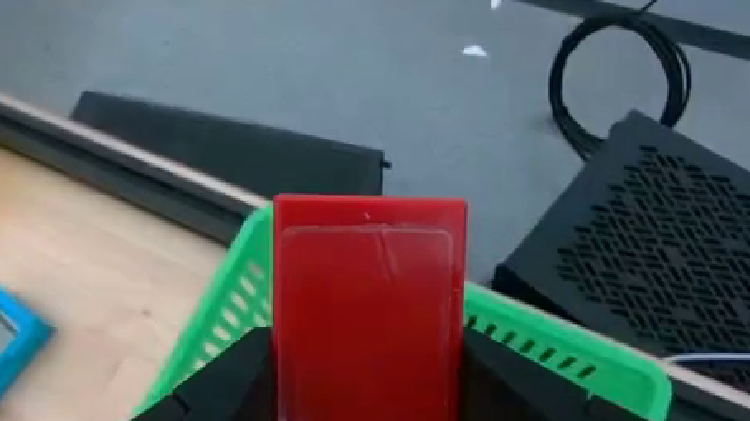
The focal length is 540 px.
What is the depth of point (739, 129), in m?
1.016
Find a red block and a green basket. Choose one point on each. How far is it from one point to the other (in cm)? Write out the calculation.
Red block: at (365, 248), depth ≈ 9.2 cm
Green basket: at (579, 354), depth ≈ 17.4 cm
Gap across the image ≈ 8.5 cm
Depth gap = 17.4 − 9.2 = 8.2 cm
Total distance = √(gap across the image² + depth gap²) = √(8.5² + 8.2²) = 11.8 cm
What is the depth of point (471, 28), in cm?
114.4
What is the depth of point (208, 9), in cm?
126.2
